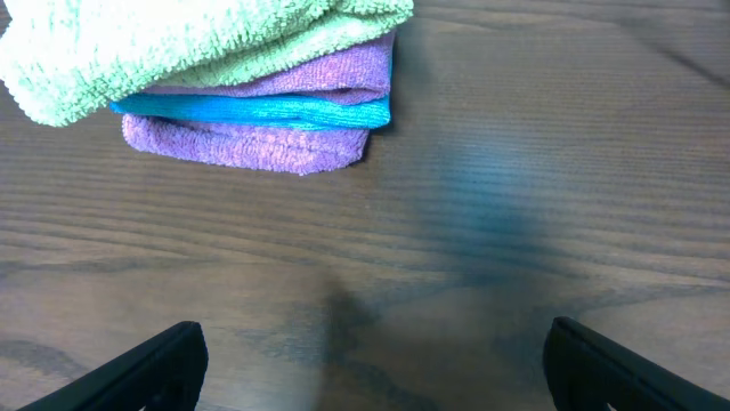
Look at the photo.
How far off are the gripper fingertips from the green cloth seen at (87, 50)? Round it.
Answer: 15 centimeters
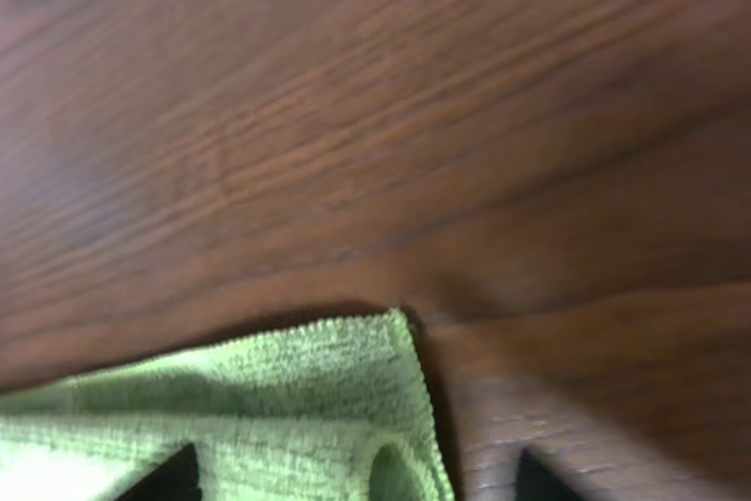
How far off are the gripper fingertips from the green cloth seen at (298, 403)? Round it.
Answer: 7 centimeters
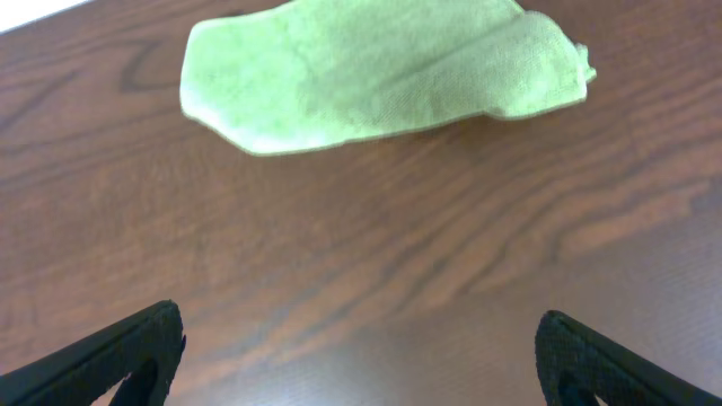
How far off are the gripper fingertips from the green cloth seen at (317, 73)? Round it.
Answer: 25 centimeters
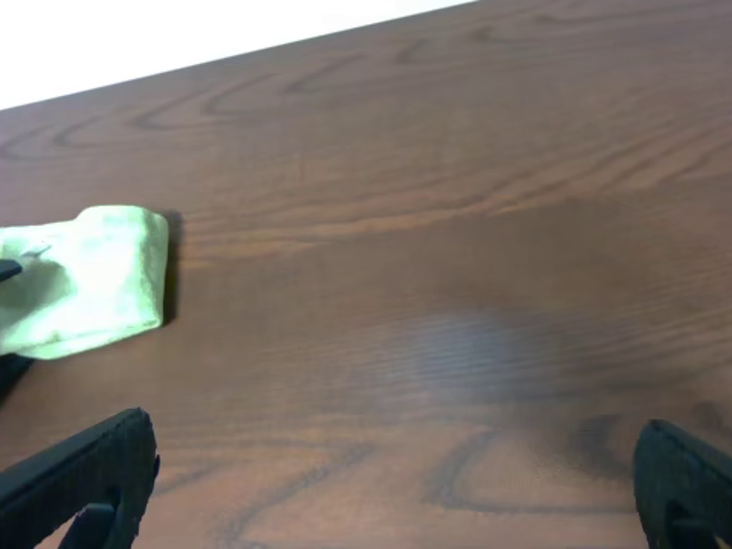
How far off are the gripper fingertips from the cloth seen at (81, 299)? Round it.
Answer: 39 centimeters
